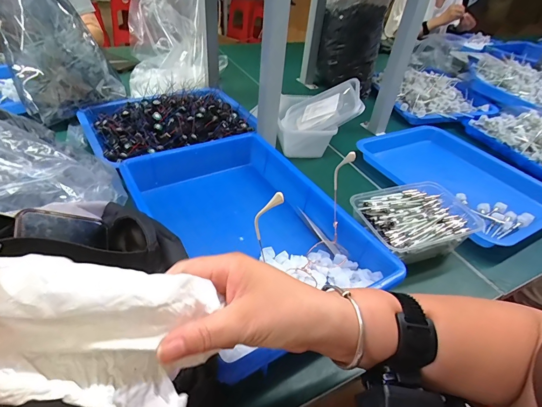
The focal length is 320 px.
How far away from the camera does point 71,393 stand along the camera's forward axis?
17.7cm

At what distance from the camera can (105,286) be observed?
0.588 ft

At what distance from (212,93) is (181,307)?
2.029ft

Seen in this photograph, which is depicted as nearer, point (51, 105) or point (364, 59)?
point (51, 105)

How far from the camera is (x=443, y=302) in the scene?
0.280 metres

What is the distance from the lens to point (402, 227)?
0.449 m

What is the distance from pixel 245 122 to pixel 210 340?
57.5cm

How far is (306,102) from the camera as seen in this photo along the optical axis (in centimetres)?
71.5

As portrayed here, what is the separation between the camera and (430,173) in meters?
0.717

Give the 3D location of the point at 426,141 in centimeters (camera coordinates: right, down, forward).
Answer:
(35.3, -14.2, 73.5)

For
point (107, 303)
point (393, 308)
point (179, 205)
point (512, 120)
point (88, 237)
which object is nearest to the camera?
point (107, 303)

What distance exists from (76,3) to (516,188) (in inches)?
52.62

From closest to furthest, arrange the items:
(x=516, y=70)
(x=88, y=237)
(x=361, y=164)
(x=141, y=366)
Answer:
(x=141, y=366) < (x=88, y=237) < (x=361, y=164) < (x=516, y=70)

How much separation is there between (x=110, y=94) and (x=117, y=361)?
0.670 meters

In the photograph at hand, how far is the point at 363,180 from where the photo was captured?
0.630 meters

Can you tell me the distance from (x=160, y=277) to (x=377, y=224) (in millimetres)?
333

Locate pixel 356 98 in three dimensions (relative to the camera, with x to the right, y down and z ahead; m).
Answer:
(0.167, -0.205, 0.632)

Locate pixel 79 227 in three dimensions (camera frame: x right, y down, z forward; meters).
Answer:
(-0.174, 0.022, 0.294)

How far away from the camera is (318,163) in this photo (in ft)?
2.198

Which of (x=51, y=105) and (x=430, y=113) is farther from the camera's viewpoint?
(x=430, y=113)

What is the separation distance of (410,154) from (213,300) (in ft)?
2.095

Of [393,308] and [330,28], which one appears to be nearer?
[393,308]

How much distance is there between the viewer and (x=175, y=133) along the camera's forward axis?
616 mm
